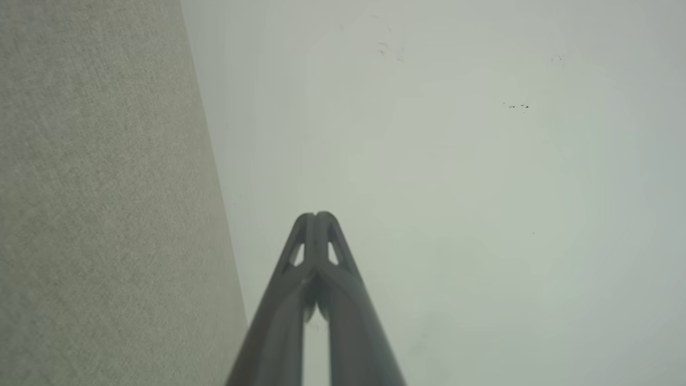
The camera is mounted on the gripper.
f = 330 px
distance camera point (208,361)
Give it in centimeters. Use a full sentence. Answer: The range from the camera to point (208,361) is 35.9 cm.
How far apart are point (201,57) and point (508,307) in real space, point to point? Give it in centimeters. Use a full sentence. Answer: The 3D distance between point (201,57) and point (508,307) comes to 91.6 cm.
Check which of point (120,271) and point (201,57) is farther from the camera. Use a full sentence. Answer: Checking point (120,271) against point (201,57), the farther from the camera turns out to be point (201,57).
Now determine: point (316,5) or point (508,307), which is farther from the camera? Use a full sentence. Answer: Of the pair point (316,5) and point (508,307), the one farther out is point (508,307).
